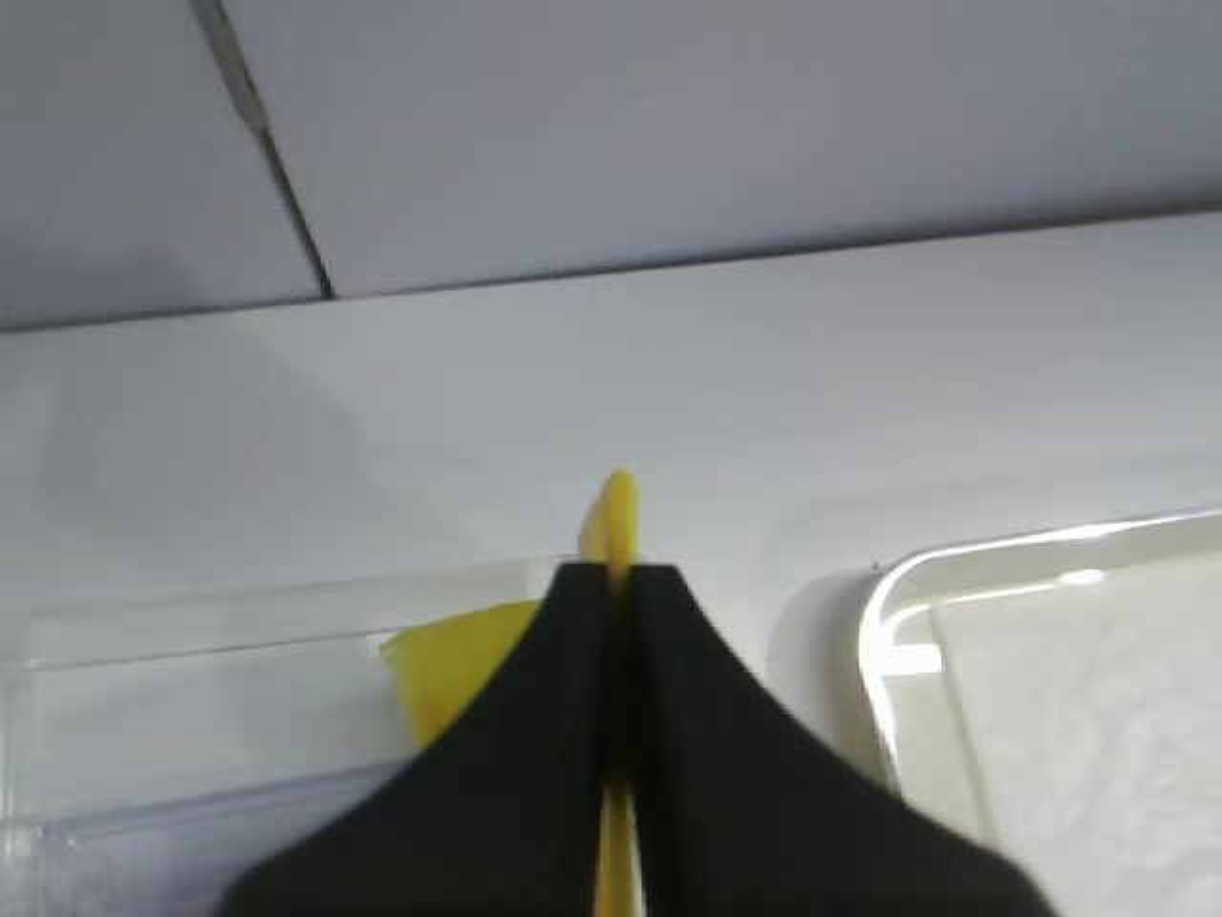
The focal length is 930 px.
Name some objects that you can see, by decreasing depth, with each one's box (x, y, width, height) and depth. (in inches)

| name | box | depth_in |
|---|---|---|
| white tray | [859, 508, 363, 409] | 11.1 |
| clear plastic container | [0, 560, 556, 357] | 10.1 |

